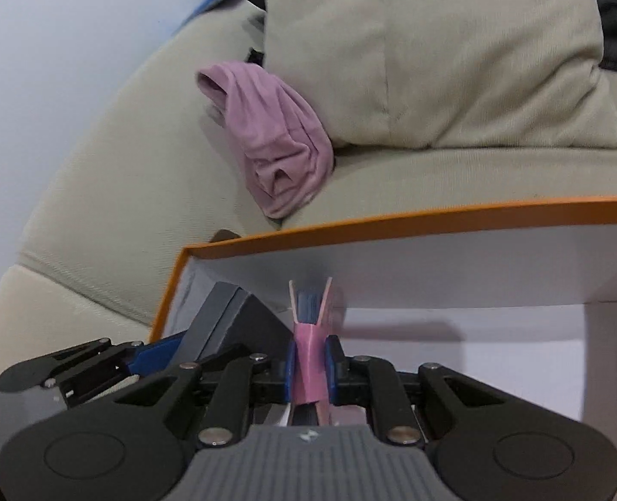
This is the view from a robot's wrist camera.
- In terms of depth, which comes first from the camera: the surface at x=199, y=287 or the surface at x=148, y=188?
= surface at x=199, y=287
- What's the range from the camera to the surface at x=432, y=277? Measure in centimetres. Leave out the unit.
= 18.1
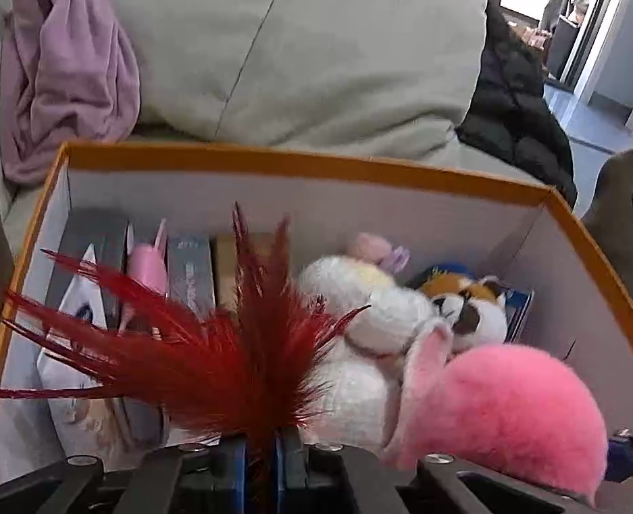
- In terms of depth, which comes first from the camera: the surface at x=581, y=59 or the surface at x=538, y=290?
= surface at x=538, y=290
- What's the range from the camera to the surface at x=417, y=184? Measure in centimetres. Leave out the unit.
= 28.6
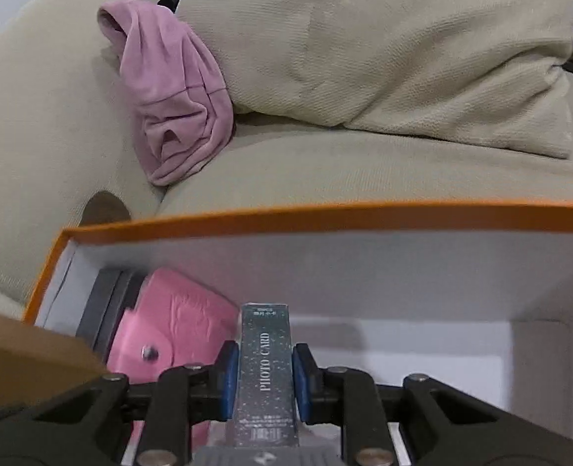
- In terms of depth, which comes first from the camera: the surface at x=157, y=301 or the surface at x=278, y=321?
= surface at x=278, y=321
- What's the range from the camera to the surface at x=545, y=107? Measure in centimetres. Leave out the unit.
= 21.2
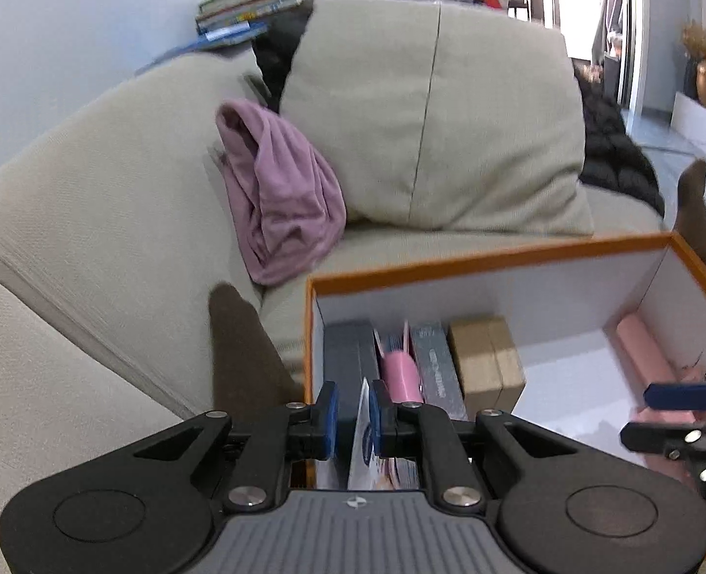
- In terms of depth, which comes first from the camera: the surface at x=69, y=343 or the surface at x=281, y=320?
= surface at x=69, y=343
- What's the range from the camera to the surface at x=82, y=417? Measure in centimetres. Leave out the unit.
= 18.0
